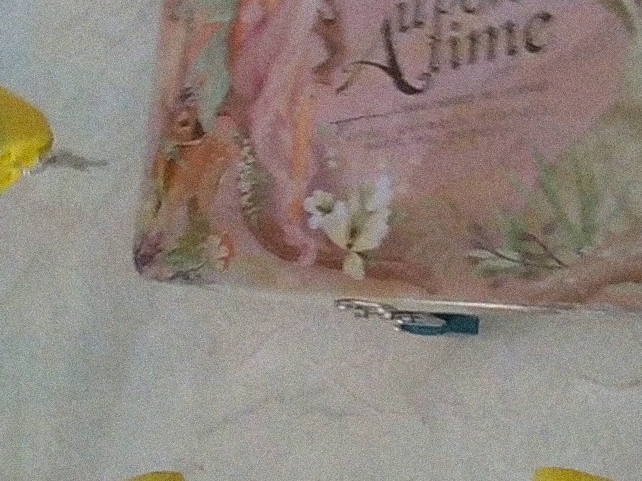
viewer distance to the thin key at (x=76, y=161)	502mm.
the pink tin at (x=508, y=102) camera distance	164mm.
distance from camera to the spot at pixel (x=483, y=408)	244mm.
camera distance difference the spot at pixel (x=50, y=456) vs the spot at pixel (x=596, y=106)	323mm.
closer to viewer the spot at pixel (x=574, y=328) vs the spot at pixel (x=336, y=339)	The spot at pixel (x=574, y=328).
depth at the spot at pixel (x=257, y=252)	220mm.
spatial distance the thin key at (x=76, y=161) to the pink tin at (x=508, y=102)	420mm.
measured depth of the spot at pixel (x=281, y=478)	311mm.
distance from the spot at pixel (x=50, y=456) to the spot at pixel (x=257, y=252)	354mm.
